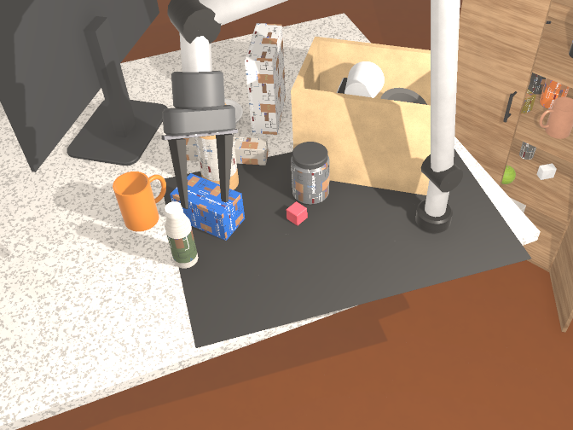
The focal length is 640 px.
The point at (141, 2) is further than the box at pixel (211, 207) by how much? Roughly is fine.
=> 28 cm
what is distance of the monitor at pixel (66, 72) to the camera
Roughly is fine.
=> 126 cm
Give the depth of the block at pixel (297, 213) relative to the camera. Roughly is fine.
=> 127 cm
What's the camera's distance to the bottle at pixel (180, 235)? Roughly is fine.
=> 116 cm
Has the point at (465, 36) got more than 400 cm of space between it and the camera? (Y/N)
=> N
